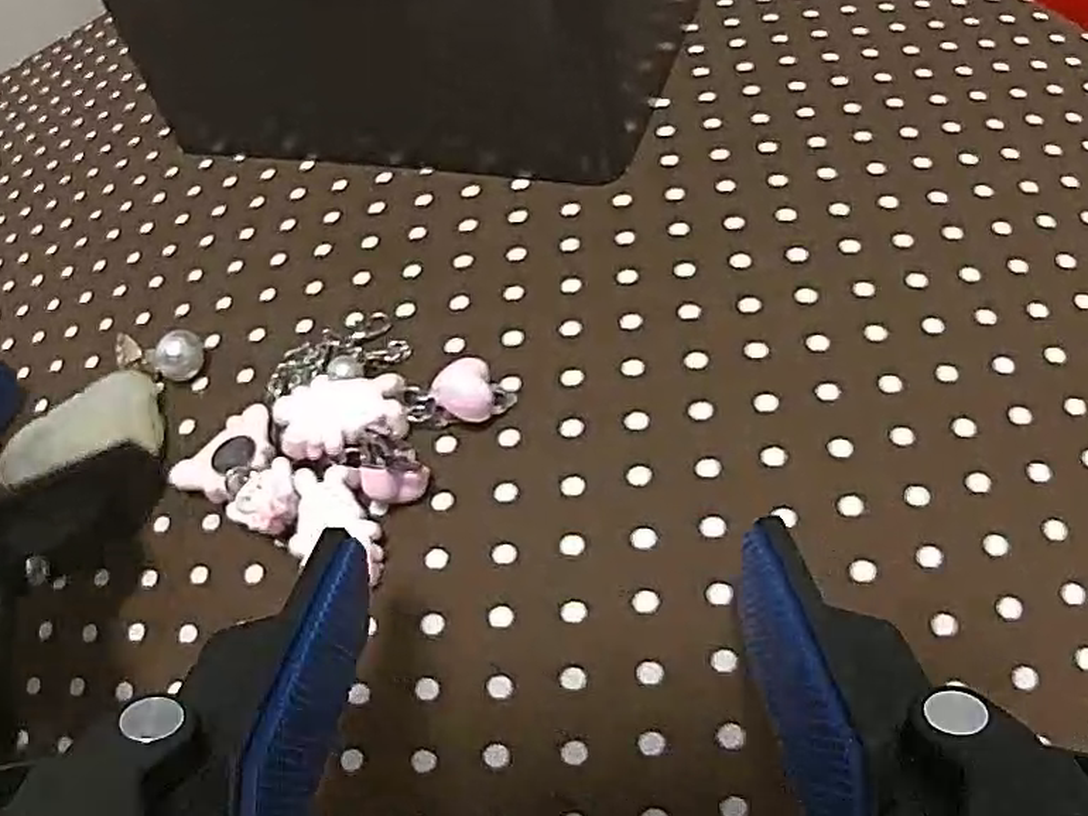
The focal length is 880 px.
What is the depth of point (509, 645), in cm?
13.7
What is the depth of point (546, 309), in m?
0.182
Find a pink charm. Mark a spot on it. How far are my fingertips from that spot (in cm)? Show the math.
Where the fingertips would meet: pixel (550, 580), depth: about 12.9 cm
Pink charm: pixel (328, 415), depth: about 15.9 cm
Ahead = object depth - fingertip depth = 15.9 - 12.9 = 3.0 cm
Right of the fingertips: about -4.1 cm
Down from the fingertips: about -2.2 cm
Distance = sqrt(ahead^2 + right^2 + down^2) = sqrt(3.0^2 + (-4.1)^2 + (-2.2)^2) = 5.5 cm
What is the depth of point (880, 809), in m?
0.065
